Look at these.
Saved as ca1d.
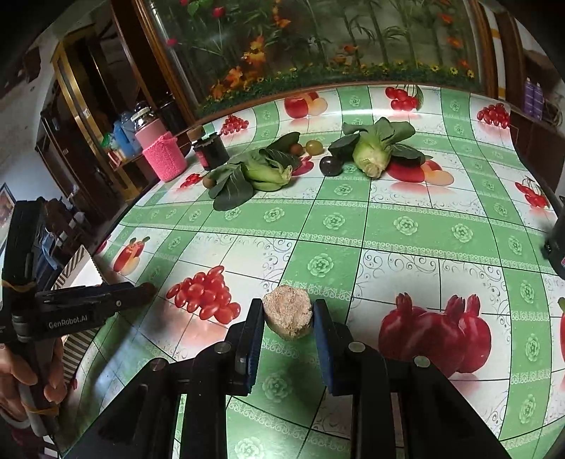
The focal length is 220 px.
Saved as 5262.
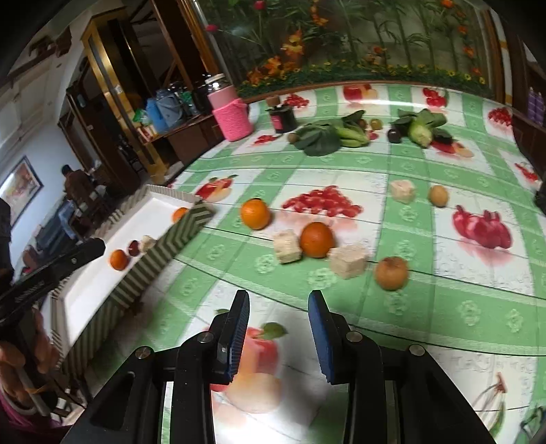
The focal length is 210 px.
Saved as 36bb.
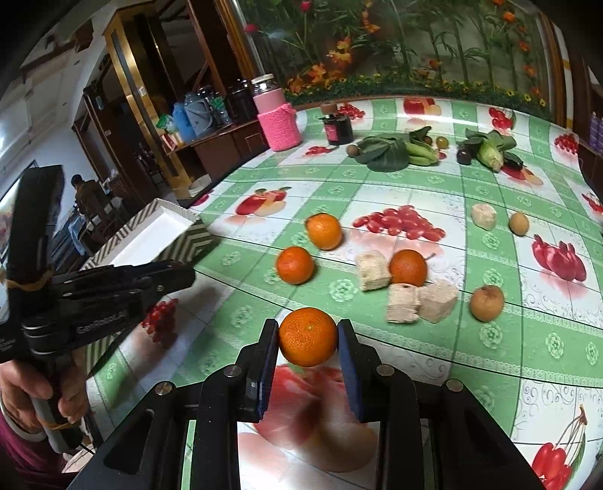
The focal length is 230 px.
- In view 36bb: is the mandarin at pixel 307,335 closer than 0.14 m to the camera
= Yes
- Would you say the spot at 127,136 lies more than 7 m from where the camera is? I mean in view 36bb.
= No
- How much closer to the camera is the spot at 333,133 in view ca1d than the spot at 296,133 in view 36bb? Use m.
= 0.121
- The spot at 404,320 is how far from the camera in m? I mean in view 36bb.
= 0.142
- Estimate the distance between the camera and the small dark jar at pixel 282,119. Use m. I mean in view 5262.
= 0.443
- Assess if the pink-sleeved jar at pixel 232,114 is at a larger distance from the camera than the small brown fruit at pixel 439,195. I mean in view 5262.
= Yes
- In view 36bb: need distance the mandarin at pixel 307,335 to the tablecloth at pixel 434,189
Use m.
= 0.254
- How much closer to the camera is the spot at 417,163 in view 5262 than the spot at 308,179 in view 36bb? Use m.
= 0.090
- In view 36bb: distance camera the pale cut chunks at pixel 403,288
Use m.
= 0.143
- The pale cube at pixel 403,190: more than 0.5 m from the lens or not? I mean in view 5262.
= No
